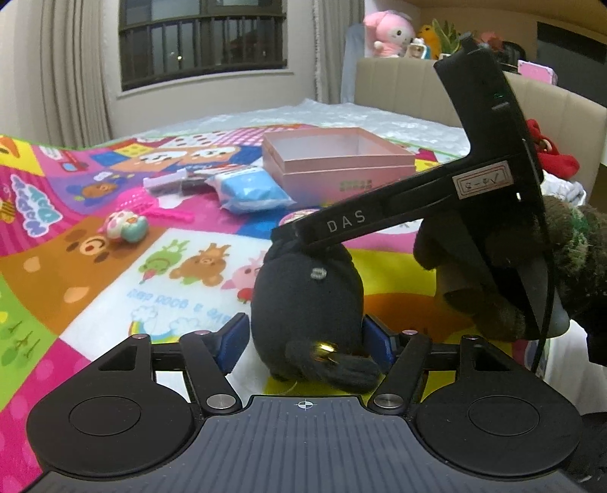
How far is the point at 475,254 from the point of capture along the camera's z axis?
4.87 inches

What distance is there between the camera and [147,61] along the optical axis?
61.16 inches

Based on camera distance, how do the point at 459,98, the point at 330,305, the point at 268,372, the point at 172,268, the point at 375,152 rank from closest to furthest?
the point at 459,98 → the point at 330,305 → the point at 268,372 → the point at 172,268 → the point at 375,152

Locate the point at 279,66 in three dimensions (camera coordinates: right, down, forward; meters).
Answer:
(-0.217, -1.590, 2.101)

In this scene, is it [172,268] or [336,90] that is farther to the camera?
[336,90]

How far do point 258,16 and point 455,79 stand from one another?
2581mm

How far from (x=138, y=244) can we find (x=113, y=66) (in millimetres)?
2067

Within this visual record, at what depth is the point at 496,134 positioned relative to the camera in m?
0.088

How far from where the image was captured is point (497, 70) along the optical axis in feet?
0.250

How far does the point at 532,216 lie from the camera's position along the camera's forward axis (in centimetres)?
9.5

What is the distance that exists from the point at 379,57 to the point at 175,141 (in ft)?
4.331

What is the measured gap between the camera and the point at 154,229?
329mm

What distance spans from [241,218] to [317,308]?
0.788 ft

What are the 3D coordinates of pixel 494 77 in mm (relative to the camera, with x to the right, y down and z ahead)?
(76, -68, 78)

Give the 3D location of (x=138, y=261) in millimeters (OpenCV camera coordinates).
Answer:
(-181, 14, 273)

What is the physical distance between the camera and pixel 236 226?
12.92 inches

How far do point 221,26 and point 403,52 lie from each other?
145.6 centimetres

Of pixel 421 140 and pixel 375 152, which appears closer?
pixel 375 152

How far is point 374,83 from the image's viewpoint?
1449 mm

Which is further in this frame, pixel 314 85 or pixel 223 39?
pixel 314 85

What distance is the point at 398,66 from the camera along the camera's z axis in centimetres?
126.2

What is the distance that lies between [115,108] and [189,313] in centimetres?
215.7

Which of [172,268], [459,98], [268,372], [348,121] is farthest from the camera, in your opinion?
[348,121]
